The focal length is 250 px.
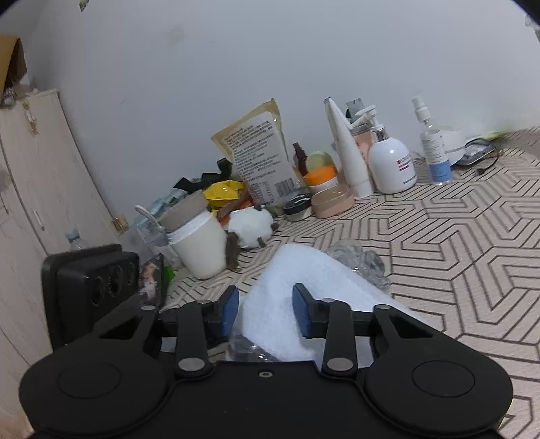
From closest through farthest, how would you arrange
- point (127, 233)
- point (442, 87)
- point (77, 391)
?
point (77, 391) → point (442, 87) → point (127, 233)

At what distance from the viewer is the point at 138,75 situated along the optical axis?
24.02 inches

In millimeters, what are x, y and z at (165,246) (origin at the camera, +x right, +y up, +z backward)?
(-222, -24, -532)

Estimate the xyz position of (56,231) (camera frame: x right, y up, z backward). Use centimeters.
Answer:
(-83.0, 1.5, -75.0)

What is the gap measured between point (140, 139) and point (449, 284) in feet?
2.919

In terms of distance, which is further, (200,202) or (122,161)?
(122,161)

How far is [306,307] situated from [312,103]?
520mm

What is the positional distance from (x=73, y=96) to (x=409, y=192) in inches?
50.78

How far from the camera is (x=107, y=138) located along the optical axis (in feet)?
2.609

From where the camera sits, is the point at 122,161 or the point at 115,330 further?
the point at 122,161

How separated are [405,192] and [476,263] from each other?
0.679ft

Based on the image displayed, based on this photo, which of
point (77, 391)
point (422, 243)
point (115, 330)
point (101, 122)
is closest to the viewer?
point (77, 391)

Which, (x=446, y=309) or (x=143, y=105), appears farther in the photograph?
(x=143, y=105)

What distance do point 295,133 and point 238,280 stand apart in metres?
0.373

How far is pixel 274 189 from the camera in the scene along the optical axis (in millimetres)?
494

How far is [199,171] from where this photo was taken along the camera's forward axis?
714 mm

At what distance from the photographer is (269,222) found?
435mm

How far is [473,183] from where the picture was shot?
0.846 feet

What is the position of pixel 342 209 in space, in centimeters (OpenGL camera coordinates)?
(12.5, 4.2, -39.3)

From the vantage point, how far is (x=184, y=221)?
380 millimetres

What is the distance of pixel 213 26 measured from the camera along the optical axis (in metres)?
0.464

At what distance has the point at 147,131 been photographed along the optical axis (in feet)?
2.329

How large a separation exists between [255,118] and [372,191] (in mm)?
259
